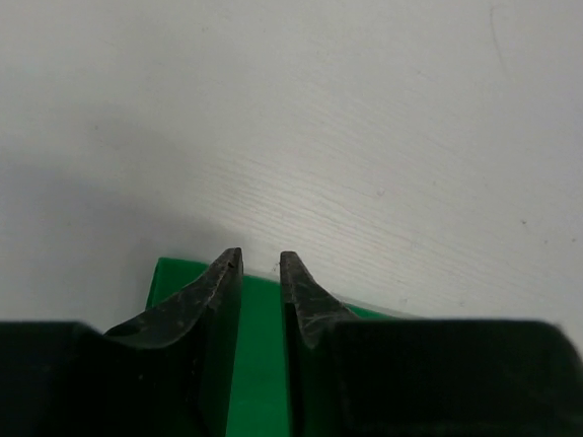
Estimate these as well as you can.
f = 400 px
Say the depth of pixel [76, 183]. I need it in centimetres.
17.8
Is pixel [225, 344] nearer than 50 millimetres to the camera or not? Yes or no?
No.
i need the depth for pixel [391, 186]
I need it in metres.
0.215
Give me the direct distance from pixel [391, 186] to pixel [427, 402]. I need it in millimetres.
191
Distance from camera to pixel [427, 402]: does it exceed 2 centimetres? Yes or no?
Yes.
